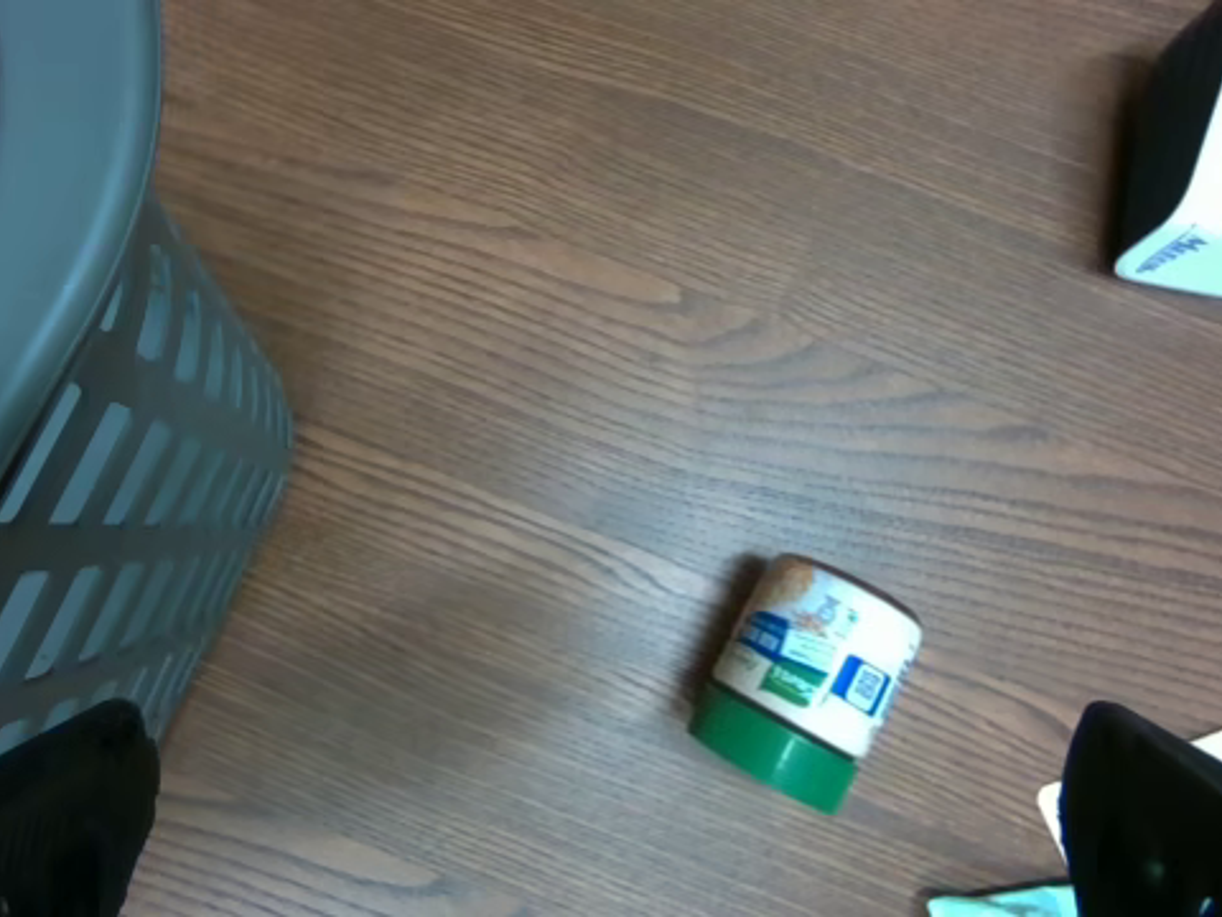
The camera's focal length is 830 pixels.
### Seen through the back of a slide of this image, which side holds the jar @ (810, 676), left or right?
left

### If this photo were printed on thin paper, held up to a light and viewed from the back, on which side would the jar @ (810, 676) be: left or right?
left

